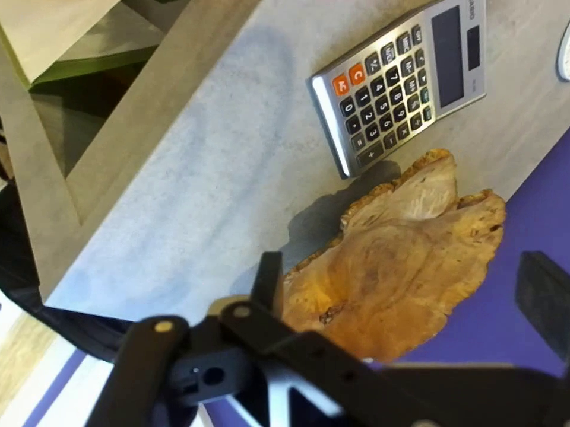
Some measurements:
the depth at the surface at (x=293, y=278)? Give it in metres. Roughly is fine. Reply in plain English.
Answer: 0.35m.
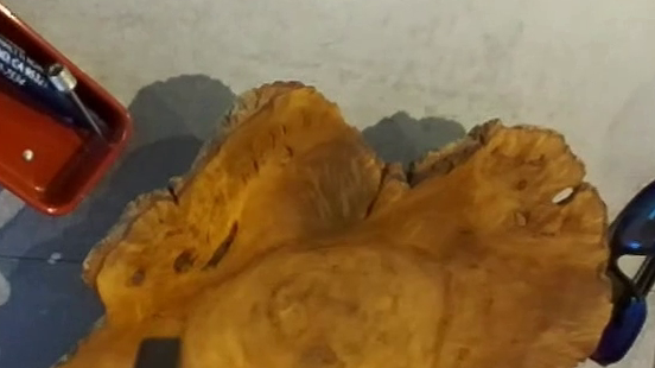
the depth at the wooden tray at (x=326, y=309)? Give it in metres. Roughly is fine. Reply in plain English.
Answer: 0.44m.
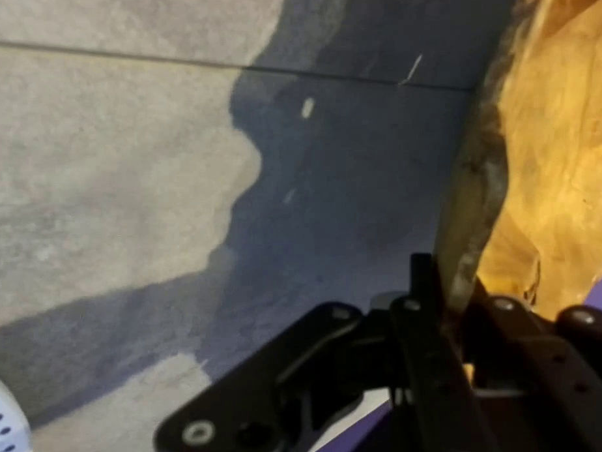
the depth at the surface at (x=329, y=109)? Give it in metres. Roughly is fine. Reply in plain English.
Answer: 0.16m.
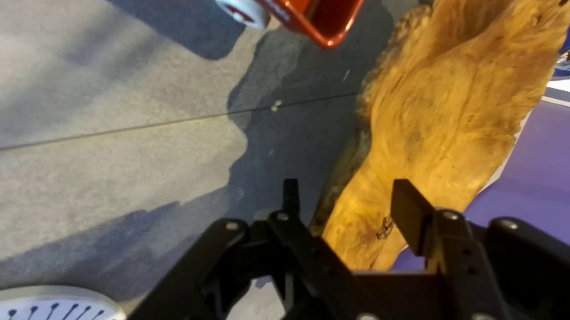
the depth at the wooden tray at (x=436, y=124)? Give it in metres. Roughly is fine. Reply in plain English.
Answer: 0.28m.
